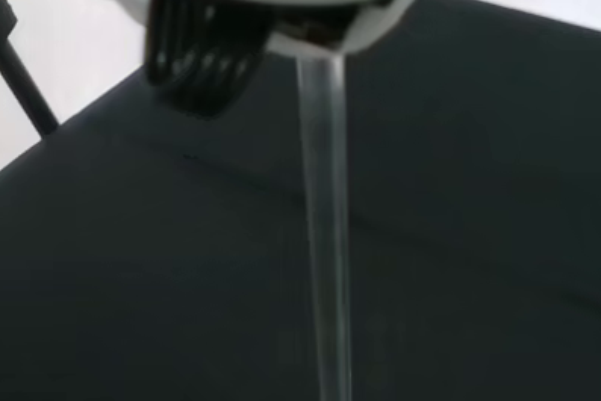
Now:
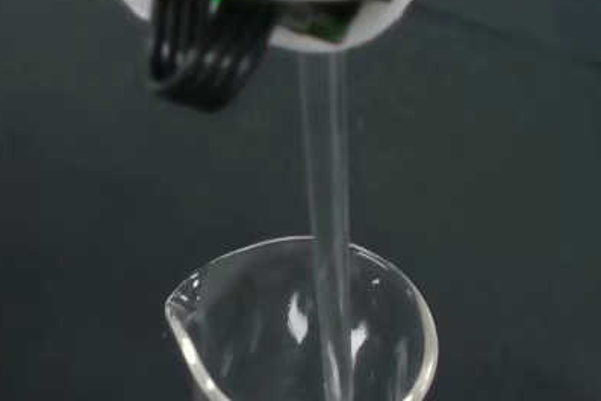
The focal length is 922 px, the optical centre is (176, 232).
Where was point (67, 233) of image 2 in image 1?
out of view
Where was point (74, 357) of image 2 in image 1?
out of view
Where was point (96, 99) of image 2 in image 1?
[158, 314]
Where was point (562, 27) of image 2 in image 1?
[543, 261]
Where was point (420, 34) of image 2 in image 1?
[426, 263]
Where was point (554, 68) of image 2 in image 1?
[539, 298]
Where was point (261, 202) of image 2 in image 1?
out of view
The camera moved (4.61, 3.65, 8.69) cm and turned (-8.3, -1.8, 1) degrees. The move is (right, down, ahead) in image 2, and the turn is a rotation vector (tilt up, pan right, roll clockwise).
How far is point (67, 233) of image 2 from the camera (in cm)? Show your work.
In image 1: out of view, so can't triangulate
Depth by eye ≈ 40.2 cm
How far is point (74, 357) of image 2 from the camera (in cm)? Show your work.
In image 1: out of view, so can't triangulate
Depth by eye ≈ 35.9 cm
